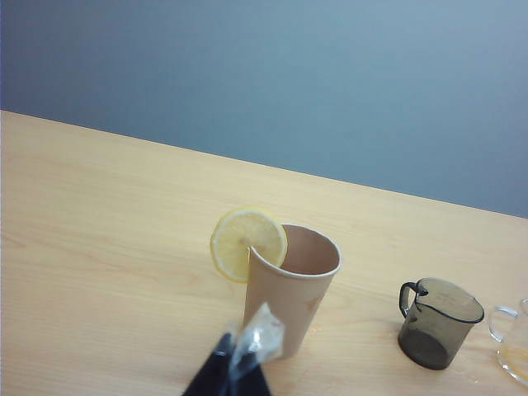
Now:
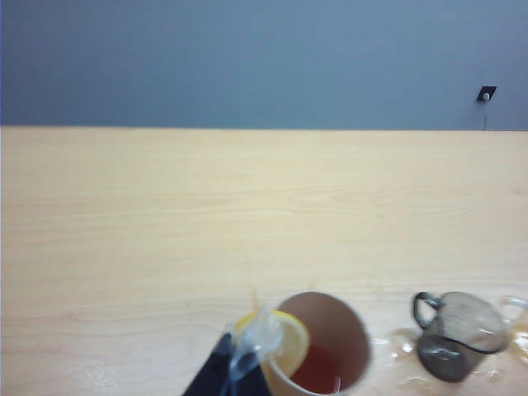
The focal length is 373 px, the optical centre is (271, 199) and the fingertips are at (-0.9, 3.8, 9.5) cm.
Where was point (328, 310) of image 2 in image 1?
[313, 243]
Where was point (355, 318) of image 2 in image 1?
[330, 243]
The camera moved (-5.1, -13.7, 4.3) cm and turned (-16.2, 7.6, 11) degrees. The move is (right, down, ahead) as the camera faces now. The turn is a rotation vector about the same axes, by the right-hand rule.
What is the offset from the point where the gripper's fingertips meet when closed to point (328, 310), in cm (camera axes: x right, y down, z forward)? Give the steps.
Match in image 1: (313, 243)
Lens distortion: small
Corrected for the turn = (313, 243) rotated by (16.2, -7.6, -11) degrees = (261, 133)
Disparity in y = 133 - 310 = -177 px
Pixels from centre = 133 - 199 = -66 px
Depth = (focal length * move down - pixels from centre * move ahead) / disparity = (373 * (-13.7) - (-66) * 4.3) / (-177) = (-5110.1 - (-283.8)) / (-177) = -4826.3 / (-177) = 27.3 cm
Right of the camera = (x - centre x) * depth / focal length = (328 - 271) * 27.3 / 373 = 4.2 cm
Down from the camera = (y - centre y) * depth / focal length = (310 - 199) * 27.3 / 373 = 8.1 cm
Offset = (right, down, depth) - fingertips = (4.2, 8.1, 27.3) - (-0.9, 3.8, 9.5) = (5.1, 4.3, 17.8) cm
Is that point where the fingertips would close? no
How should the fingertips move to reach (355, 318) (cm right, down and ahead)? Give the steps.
Match in image 1: (330, 243)
Lens distortion: small
Corrected for the turn = (330, 243) rotated by (16.2, -7.6, -11) degrees = (277, 130)
Disparity in y = 130 - 318 = -188 px
Pixels from centre = 130 - 199 = -69 px
Depth = (focal length * move down - pixels from centre * move ahead) / disparity = (373 * (-13.7) - (-69) * 4.3) / (-188) = (-5110.1 - (-296.7)) / (-188) = -4813.4 / (-188) = 25.6 cm
Right of the camera = (x - centre x) * depth / focal length = (355 - 271) * 25.6 / 373 = 5.8 cm
Down from the camera = (y - centre y) * depth / focal length = (318 - 199) * 25.6 / 373 = 8.2 cm
Offset = (right, down, depth) - fingertips = (5.8, 8.2, 25.6) - (-0.9, 3.8, 9.5) = (6.7, 4.4, 16.1) cm
Is that point where the fingertips would close? no
